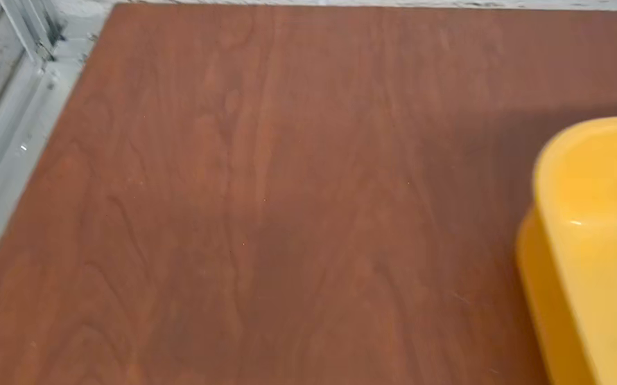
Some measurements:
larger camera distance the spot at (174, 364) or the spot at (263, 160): the spot at (263, 160)
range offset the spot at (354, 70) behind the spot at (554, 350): 14.8 cm
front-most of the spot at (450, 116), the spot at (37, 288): the spot at (37, 288)
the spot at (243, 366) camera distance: 27.0 cm
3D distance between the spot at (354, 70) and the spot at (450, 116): 8.5 cm
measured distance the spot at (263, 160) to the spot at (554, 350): 20.3 cm
